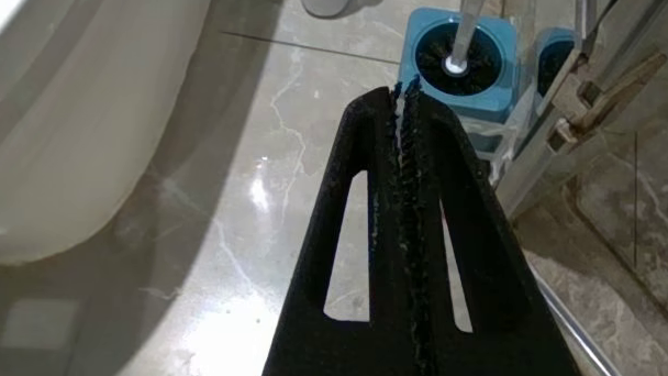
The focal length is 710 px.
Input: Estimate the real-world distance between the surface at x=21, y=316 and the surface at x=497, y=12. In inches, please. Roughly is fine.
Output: 24 in
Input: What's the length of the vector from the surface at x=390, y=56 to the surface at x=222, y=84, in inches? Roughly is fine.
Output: 8 in
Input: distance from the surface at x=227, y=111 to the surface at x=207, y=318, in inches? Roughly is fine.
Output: 9 in
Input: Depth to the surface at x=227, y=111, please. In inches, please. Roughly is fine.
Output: 31 in
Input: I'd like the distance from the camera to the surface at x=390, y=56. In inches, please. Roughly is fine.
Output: 33 in
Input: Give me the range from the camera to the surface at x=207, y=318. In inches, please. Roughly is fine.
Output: 28 in
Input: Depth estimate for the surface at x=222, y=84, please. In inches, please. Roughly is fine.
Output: 32 in
